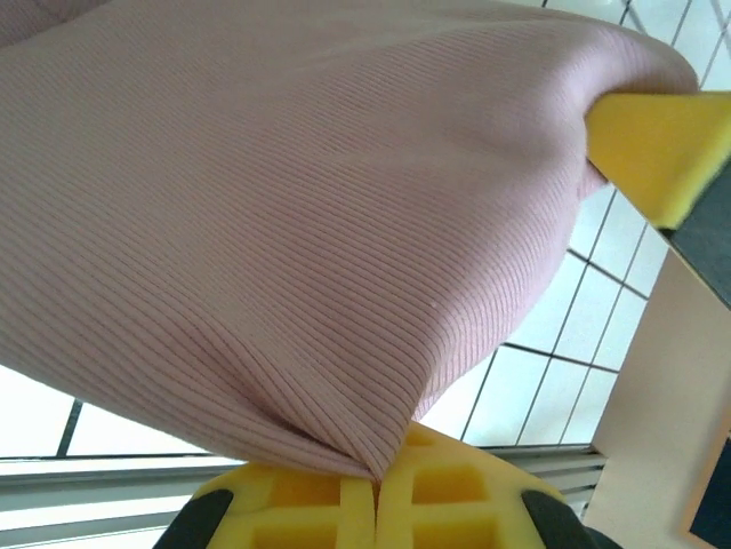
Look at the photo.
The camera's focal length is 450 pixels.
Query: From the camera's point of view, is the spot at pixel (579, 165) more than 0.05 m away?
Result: Yes.
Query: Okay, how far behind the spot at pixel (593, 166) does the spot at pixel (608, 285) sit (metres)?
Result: 0.360
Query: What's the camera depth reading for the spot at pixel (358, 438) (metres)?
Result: 0.069
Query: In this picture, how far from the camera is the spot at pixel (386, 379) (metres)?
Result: 0.075
